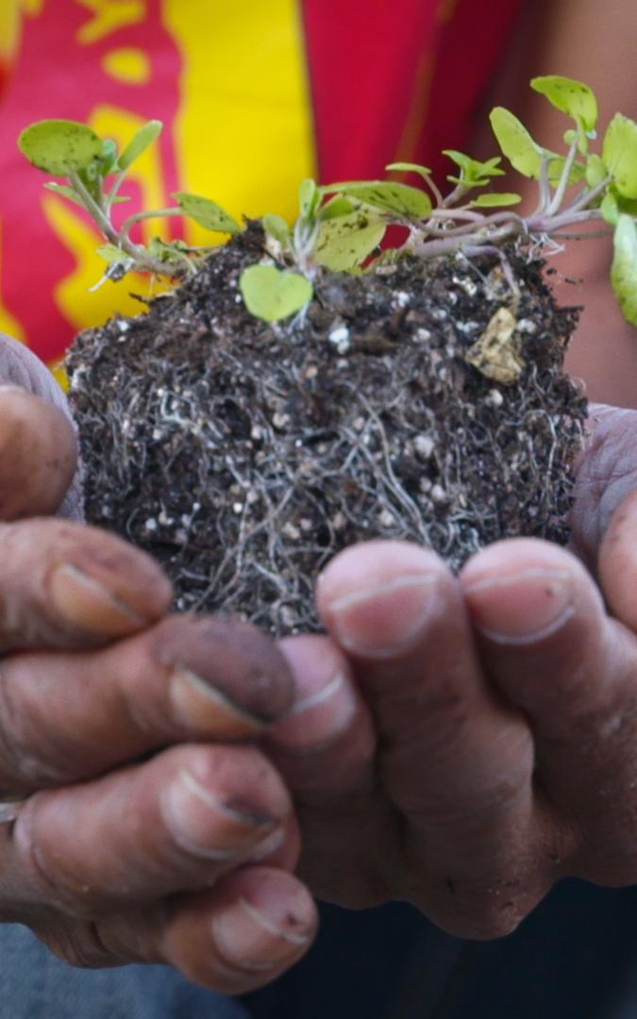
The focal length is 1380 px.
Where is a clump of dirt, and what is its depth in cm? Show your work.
Location: (326, 424)
Edge pixels: (85, 457), (582, 395)
Size in pixels = sqrt((582 - 85)^2 + (457 - 395)^2) = 501 px
True size ≈ 6.8 cm
Depth = focal length * true size / size in pixels = 1380 * 6.8 / 501 = 18.7 cm
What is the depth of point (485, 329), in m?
0.19
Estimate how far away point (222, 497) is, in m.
0.19
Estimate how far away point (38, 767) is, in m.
0.16
